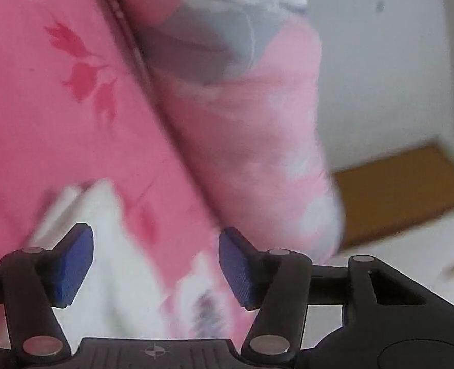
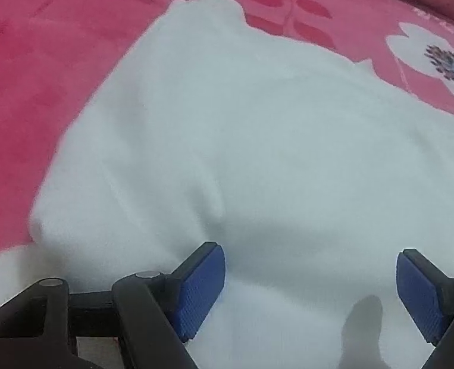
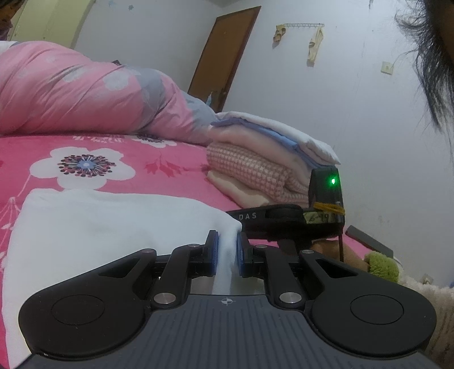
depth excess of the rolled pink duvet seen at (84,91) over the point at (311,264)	38cm
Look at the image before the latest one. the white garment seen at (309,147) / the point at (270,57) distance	10cm
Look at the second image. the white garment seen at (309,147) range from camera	23cm
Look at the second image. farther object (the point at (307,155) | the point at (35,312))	the point at (307,155)
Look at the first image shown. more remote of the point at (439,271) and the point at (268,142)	the point at (439,271)
